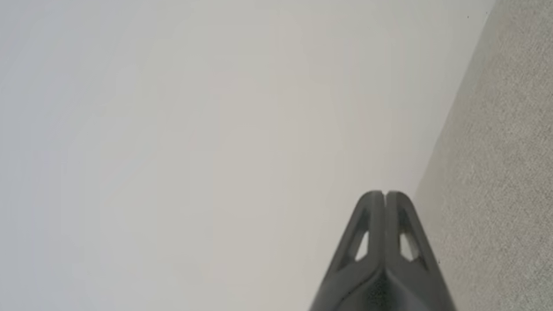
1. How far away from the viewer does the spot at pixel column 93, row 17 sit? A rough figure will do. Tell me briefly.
About 56 centimetres.
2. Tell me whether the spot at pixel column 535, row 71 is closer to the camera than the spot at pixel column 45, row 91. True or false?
true
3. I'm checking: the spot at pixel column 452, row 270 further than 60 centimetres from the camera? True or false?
false
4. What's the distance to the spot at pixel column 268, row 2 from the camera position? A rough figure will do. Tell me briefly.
Close to 55 centimetres.
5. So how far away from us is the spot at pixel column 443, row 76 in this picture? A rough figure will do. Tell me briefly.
Somewhere near 55 centimetres.
